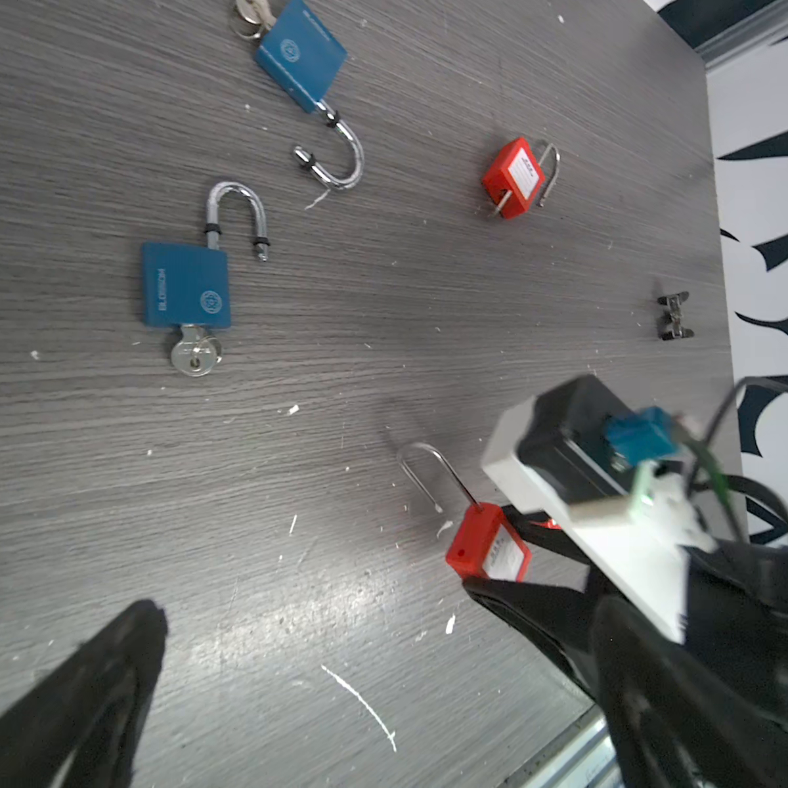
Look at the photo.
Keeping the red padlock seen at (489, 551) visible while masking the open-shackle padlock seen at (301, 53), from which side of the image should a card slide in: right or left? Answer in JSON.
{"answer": "left"}
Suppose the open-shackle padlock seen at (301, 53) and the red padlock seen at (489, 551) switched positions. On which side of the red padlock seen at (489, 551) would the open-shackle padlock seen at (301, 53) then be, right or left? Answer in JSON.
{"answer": "right"}
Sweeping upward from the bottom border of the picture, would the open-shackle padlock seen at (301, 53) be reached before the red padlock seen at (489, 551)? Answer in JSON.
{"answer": "no"}
